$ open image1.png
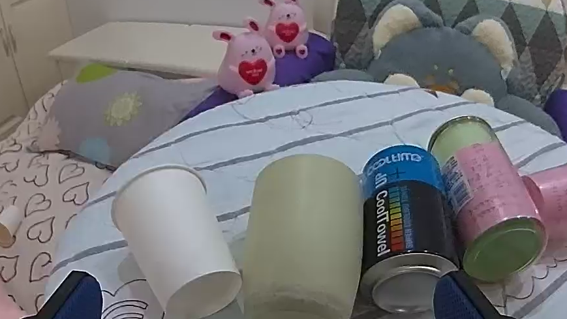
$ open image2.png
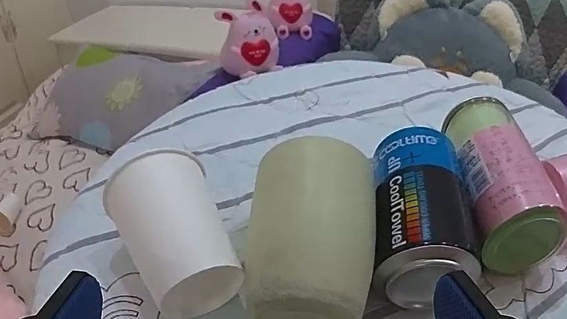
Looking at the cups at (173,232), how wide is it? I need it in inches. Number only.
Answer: 2.3
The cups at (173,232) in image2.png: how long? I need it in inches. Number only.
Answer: 4.0
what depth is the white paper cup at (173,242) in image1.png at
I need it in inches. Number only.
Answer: 9.1
